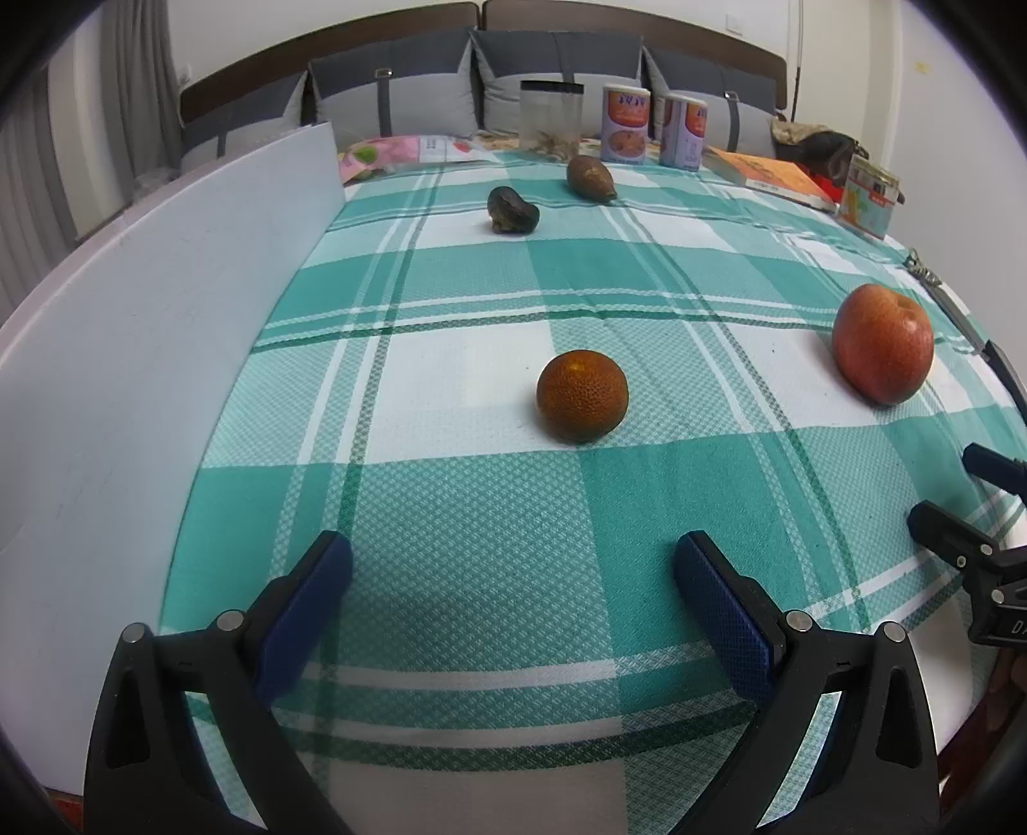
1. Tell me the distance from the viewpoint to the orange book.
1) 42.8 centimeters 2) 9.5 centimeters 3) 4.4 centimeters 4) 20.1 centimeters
1
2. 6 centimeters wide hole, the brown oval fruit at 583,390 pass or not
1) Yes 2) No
1
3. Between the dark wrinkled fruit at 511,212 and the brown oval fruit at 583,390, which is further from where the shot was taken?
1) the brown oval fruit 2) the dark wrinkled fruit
2
